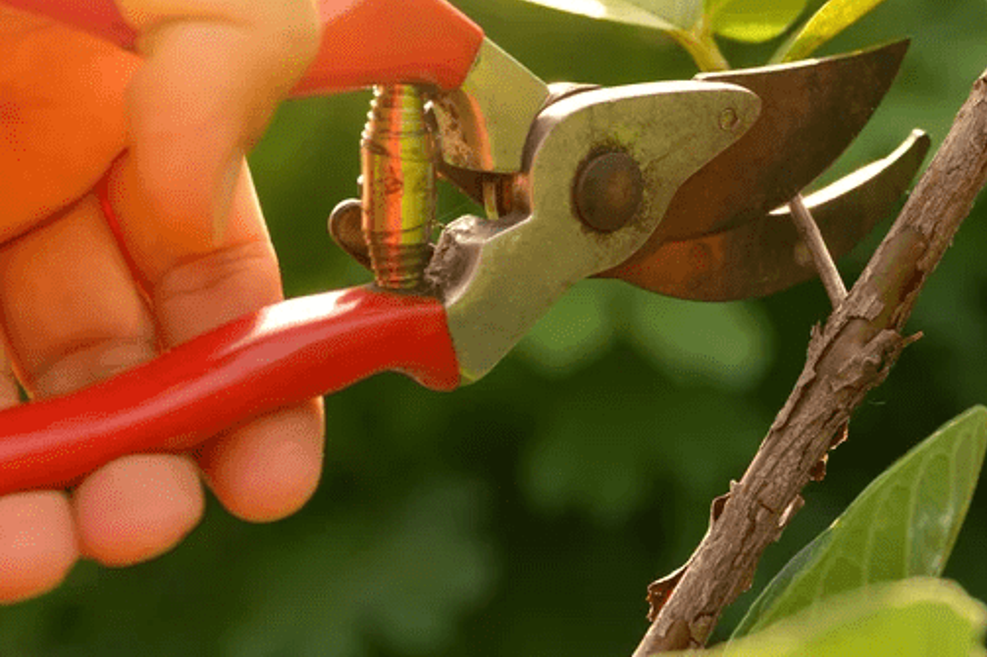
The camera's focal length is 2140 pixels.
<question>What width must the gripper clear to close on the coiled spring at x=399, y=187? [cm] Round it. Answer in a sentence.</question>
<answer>A grasp on the coiled spring at x=399, y=187 requires a jaw opening of about 1 centimetre.</answer>
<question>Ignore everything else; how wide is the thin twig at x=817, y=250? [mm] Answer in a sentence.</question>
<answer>Side to side, the width of the thin twig at x=817, y=250 is about 3 millimetres.</answer>
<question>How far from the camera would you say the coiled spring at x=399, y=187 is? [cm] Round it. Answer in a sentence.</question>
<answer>The camera sees the coiled spring at x=399, y=187 at a depth of 31 centimetres.</answer>
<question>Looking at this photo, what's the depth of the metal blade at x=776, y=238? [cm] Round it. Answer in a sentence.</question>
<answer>The metal blade at x=776, y=238 lies at roughly 35 centimetres from the camera.</answer>
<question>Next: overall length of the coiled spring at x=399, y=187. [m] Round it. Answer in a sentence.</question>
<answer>The longest measurement of the coiled spring at x=399, y=187 is around 0.03 metres.</answer>
